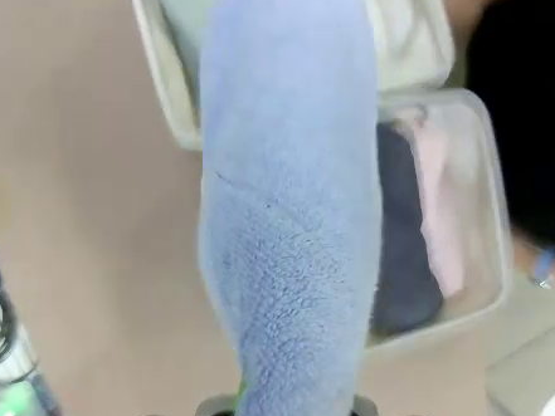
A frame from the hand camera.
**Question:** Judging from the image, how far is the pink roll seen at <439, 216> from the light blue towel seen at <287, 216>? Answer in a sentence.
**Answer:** The straight-line distance between the pink roll seen at <439, 216> and the light blue towel seen at <287, 216> is 40.8 cm.

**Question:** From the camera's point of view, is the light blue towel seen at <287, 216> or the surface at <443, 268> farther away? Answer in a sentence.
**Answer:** Of the surface at <443, 268> and the light blue towel seen at <287, 216>, the one farther from the camera is the surface at <443, 268>.

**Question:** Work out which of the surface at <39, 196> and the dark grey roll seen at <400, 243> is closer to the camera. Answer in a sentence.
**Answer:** In this photo, of the surface at <39, 196> and the dark grey roll seen at <400, 243>, the one closer to the camera is the dark grey roll seen at <400, 243>.

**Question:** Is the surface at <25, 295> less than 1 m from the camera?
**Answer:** yes

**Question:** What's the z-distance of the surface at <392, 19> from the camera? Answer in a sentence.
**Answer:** Seen from the camera, the surface at <392, 19> lies at a depth of 49.9 cm.

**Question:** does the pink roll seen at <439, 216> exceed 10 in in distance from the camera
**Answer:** yes

